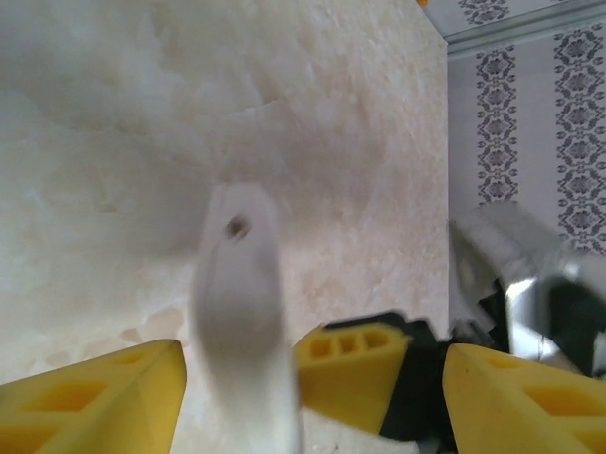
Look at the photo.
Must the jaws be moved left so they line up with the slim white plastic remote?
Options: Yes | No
Yes
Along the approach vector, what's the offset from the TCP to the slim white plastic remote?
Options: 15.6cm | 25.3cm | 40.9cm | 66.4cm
15.6cm
